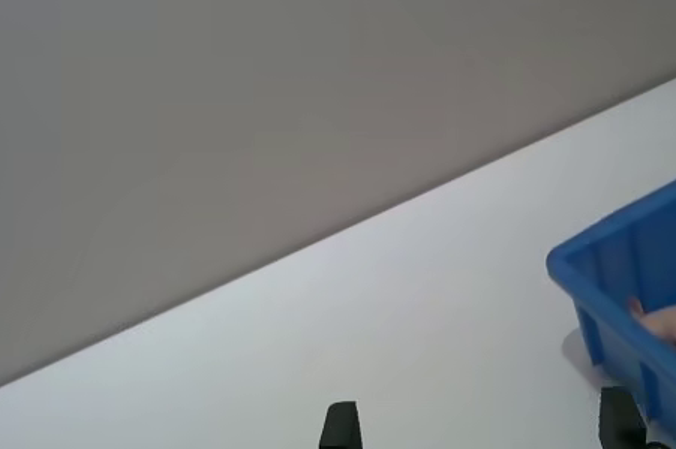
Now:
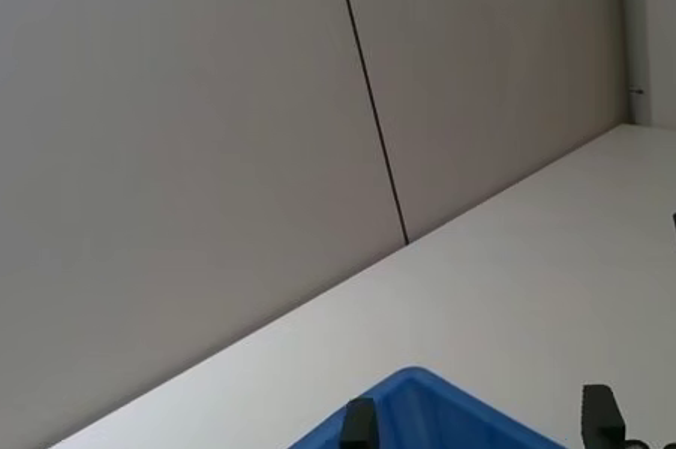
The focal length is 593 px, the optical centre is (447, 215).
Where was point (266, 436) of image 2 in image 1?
[604, 202]
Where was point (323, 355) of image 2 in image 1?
[650, 144]
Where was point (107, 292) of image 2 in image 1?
[460, 68]
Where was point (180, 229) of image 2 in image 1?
[522, 13]
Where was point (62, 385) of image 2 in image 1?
[422, 147]
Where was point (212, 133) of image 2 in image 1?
out of view
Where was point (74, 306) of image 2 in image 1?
[435, 77]
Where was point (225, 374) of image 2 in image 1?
[554, 155]
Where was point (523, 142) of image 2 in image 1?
out of view
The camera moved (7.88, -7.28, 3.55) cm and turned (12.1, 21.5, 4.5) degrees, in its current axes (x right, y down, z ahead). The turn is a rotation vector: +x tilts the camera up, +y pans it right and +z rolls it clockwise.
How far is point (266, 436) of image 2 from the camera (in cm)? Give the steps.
Match in image 1: (604, 202)
Lens distortion: small
Without the rotation = (604, 202) rotated by (-12.1, -21.5, -4.5) degrees = (381, 325)
Disparity in x = 381 - 266 = 115 px
Pixels from centre = 381 - 447 = -66 px
Depth = (focal length * move right - pixels from centre * move ahead) / disparity = (593 * 7.88 - (-66) * 3.55) / 115 = (4672.84 - (-234.3)) / 115 = 4907.14 / 115 = 42.7 cm
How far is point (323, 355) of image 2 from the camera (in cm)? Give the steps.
Match in image 1: (650, 144)
Lens distortion: small
Without the rotation = (650, 144) rotated by (-12.1, -21.5, -4.5) degrees = (418, 265)
Disparity in x = 418 - 323 = 95 px
Pixels from centre = 418 - 447 = -29 px
Depth = (focal length * move right - pixels from centre * move ahead) / disparity = (593 * 7.88 - (-29) * 3.55) / 95 = (4672.84 - (-102.95)) / 95 = 4775.79 / 95 = 50.3 cm
